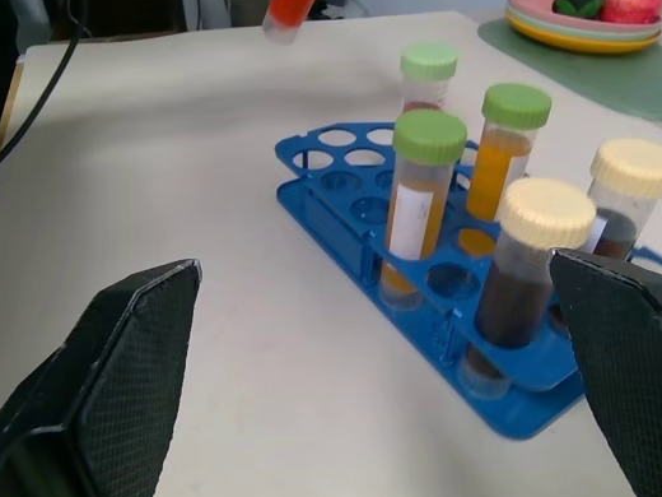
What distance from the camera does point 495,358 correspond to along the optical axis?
22.8cm

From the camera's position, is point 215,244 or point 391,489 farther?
point 215,244

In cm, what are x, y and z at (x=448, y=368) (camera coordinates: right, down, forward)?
(6.2, 6.3, 26.6)

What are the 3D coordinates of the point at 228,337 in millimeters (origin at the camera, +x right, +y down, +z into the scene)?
(-57, 49, 283)

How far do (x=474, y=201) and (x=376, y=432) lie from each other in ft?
0.479

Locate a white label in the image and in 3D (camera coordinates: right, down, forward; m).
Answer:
(419,208), at (0.045, -0.020, 0.253)

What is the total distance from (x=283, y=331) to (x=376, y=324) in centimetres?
5.4

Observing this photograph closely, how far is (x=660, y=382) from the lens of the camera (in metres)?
0.069

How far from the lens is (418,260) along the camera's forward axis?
10.75 inches

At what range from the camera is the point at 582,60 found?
2.086 feet

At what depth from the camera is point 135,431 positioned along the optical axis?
0.069 metres

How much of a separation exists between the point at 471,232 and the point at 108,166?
0.294m

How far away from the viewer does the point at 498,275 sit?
0.702 feet

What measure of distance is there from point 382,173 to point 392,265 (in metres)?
0.086

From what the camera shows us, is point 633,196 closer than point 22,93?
Yes

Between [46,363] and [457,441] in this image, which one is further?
[457,441]

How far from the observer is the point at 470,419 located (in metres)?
0.248

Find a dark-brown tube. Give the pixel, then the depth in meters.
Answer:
[521, 278], 0.205 meters

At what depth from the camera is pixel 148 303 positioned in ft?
0.247
